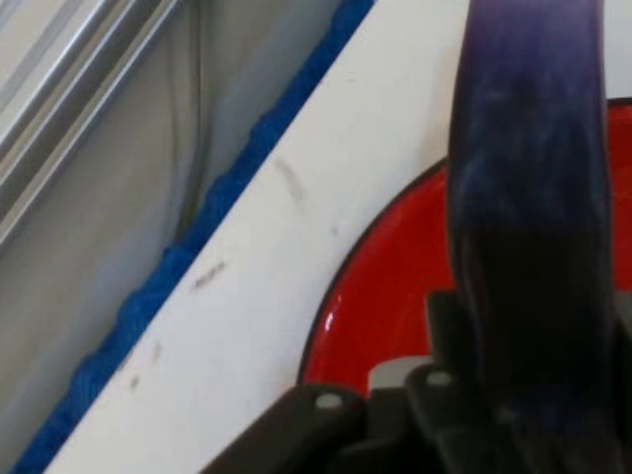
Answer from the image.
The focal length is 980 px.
farther object (the eggplant at pixel <533, 160> | the spot at <20, 364>): the spot at <20, 364>
the spot at <248, 139> range from camera: 33 in
the spot at <316, 162> range from camera: 17 in
the spot at <248, 96> camera distance: 31 in
depth reading for the spot at <430, 168>: 15 in
the spot at <365, 432> vs the spot at <440, 280> farther: the spot at <440, 280>
